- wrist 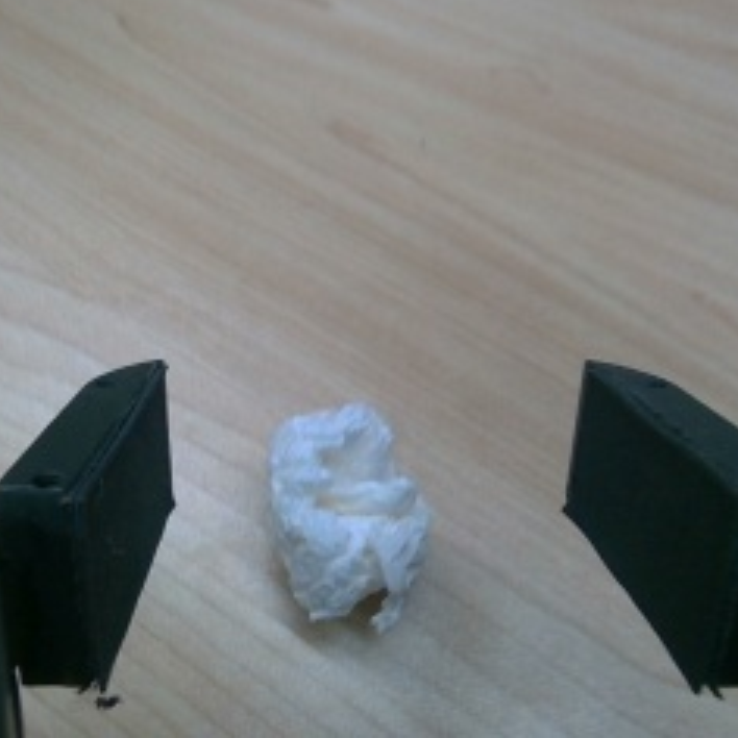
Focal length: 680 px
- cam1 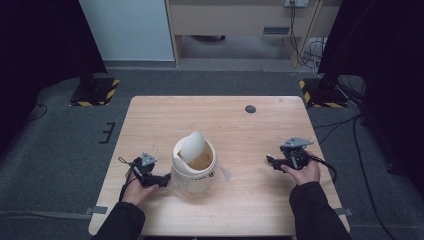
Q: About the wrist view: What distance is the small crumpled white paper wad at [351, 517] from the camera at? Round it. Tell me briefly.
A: That's 13 cm.
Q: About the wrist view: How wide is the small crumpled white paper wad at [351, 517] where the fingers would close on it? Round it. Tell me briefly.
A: roughly 3 cm
